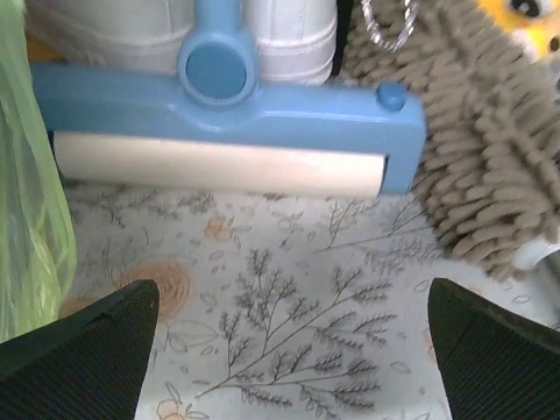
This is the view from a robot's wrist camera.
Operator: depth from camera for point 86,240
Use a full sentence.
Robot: Along the camera's viewing axis, point 86,240 is 10.5 inches out.
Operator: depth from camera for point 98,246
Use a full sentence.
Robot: Along the camera's viewing axis, point 98,246 is 10.4 inches out.
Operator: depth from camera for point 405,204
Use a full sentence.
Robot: Along the camera's viewing axis, point 405,204 is 11.4 inches out.
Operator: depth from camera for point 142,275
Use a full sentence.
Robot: Along the camera's viewing axis, point 142,275 is 10.0 inches out.
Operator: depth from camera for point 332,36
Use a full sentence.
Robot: Along the camera's viewing axis, point 332,36 is 10.9 inches out.
